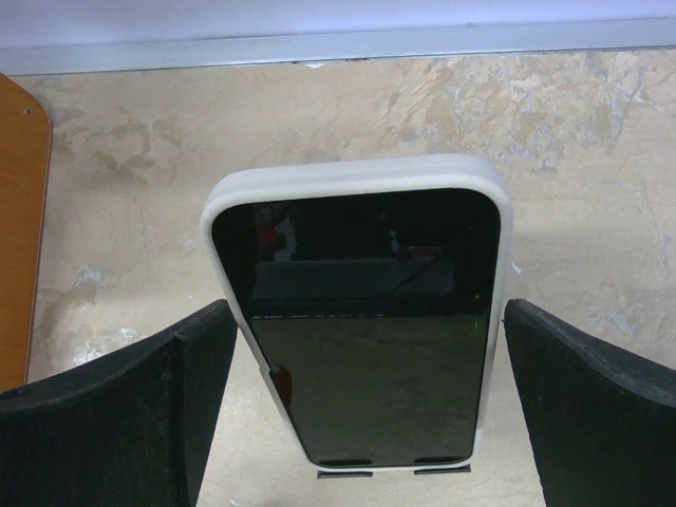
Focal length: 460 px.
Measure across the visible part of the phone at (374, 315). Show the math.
Real size: about 7.3 cm
Edge pixels: (239, 323), (499, 308)
Size in pixels = sqrt((499 - 239)^2 + (323 - 308)^2) = 260 px
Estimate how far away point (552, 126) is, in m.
0.29
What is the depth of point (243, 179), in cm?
10.5
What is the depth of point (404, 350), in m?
0.14
